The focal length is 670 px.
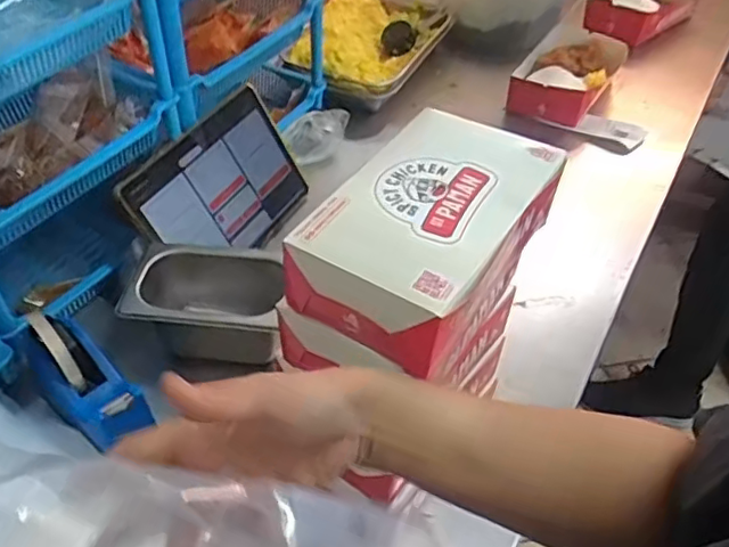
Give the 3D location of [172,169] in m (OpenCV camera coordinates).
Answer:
(-0.219, -0.118, 0.745)

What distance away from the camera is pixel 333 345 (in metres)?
0.441

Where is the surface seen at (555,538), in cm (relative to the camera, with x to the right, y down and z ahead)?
(10.7, 15.1, 38.6)

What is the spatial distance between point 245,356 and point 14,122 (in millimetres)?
405

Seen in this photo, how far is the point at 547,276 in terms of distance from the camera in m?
1.082

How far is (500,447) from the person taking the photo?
36.8 cm

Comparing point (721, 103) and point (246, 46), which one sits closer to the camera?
point (246, 46)

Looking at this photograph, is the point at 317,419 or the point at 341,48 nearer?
the point at 317,419

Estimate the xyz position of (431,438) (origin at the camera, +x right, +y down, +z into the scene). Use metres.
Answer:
(0.035, 0.089, 0.360)

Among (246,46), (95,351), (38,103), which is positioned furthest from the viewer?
(246,46)

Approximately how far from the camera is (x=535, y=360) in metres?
0.736

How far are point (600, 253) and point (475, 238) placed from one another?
71.2cm

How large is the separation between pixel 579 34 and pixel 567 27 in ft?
0.120

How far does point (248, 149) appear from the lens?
83.2 cm

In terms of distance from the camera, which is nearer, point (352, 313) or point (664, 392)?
point (352, 313)

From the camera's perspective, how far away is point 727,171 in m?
1.702

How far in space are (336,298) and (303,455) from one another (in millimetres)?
104

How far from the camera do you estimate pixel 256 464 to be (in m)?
0.340

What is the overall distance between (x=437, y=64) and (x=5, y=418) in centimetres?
85.1

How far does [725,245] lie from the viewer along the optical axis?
131.3 centimetres

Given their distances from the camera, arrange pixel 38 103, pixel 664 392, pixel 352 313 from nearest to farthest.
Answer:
pixel 352 313 → pixel 38 103 → pixel 664 392

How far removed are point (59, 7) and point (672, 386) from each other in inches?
55.62

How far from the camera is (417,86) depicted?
3.449 feet
